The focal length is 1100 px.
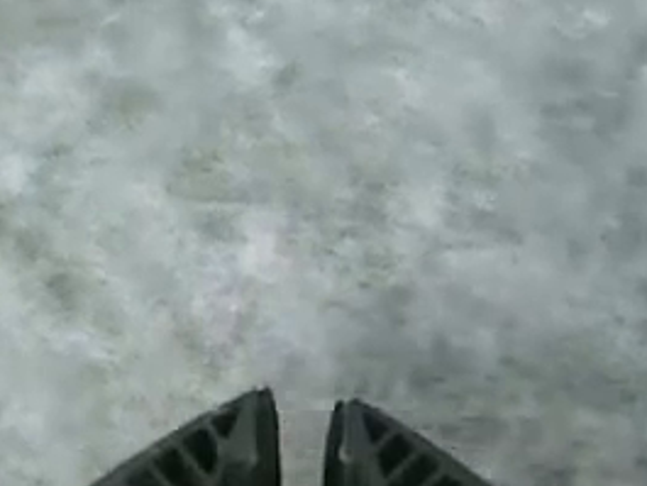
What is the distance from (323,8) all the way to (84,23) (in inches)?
1.25

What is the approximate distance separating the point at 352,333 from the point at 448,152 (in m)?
0.027

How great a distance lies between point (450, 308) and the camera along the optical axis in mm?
141

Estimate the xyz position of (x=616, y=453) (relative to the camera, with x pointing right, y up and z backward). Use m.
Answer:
(0.037, -0.027, -0.138)

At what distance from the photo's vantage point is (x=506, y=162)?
144mm

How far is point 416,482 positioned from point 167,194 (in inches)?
2.06

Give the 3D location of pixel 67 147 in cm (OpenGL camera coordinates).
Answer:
(-3.4, 1.2, -14.6)

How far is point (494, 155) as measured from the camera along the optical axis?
14.4cm

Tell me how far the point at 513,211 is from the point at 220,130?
4.0cm

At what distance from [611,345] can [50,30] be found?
0.084 meters

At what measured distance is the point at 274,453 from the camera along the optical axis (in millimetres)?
123

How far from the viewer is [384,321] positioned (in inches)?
5.56

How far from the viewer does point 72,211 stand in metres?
0.145

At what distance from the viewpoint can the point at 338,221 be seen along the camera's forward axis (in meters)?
0.143

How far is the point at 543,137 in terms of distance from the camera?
0.144 m

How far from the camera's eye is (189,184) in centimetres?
14.5

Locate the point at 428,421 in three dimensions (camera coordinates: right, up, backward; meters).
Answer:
(0.013, -0.023, -0.139)
